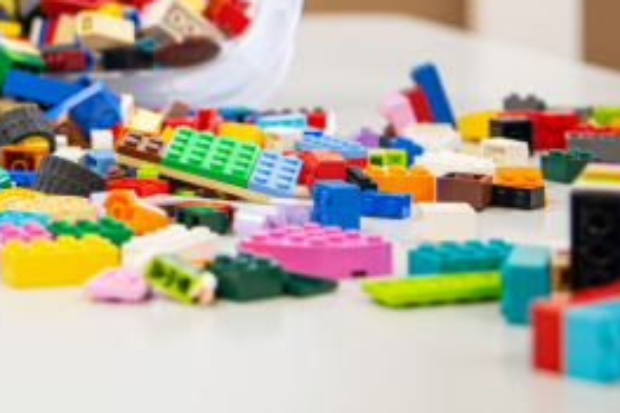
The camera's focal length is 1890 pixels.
<question>Would you say the red lego brick at <555, 322> or the white lego brick at <170, 246> is farther from the camera?
(1) the white lego brick (2) the red lego brick</question>
<answer>1</answer>
<question>how long the green lego baseplate at <437, 289> in real life
(1) 7.0 cm (2) 3.4 cm (3) 1.6 cm</question>
<answer>2</answer>
<question>Depth to the blue lego brick at <458, 258>, please.
(1) 18.1 cm (2) 29.4 cm (3) 47.8 cm</question>
<answer>3</answer>
